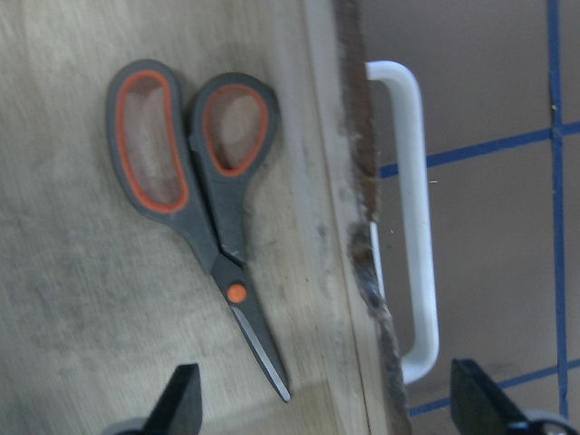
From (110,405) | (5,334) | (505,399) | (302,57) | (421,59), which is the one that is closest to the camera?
(505,399)

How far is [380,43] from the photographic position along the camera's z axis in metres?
0.314

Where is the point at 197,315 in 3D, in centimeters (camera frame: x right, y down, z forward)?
(-5.0, 5.1, 22.2)

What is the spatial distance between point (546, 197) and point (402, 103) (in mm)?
243

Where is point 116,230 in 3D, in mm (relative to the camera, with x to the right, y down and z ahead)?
(-83, 5, 200)

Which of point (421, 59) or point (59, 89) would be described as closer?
point (59, 89)

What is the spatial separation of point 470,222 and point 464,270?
4.5 centimetres

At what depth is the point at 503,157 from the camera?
1.158 feet

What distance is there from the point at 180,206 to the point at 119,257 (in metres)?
0.040

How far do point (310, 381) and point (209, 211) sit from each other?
0.120 metres

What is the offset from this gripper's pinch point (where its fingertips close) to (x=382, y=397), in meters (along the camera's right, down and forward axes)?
(0.029, 0.023, 0.030)

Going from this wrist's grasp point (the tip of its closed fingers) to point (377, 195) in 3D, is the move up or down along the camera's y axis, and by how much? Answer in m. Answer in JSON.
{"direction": "up", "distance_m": 0.067}

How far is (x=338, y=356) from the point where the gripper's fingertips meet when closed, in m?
0.067

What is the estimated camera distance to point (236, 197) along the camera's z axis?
0.206 m

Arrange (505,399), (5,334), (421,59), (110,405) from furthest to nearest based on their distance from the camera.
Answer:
(421,59), (110,405), (5,334), (505,399)

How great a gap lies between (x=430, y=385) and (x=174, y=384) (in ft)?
1.119

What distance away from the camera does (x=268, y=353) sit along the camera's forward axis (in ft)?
0.765

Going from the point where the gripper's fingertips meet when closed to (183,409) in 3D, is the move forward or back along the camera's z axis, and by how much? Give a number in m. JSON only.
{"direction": "back", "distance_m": 0.037}

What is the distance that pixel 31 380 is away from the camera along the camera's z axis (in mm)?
209

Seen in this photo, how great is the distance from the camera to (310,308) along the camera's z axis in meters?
0.237

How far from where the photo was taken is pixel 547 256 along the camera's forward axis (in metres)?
0.385

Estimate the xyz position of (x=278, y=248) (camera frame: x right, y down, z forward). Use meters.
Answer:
(-0.007, 0.016, 0.224)

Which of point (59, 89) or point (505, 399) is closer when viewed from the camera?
point (505, 399)

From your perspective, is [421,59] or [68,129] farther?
[421,59]

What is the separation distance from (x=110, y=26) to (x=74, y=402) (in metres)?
0.185

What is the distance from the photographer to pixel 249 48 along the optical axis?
7.54 inches

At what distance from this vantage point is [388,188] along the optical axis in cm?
34.6
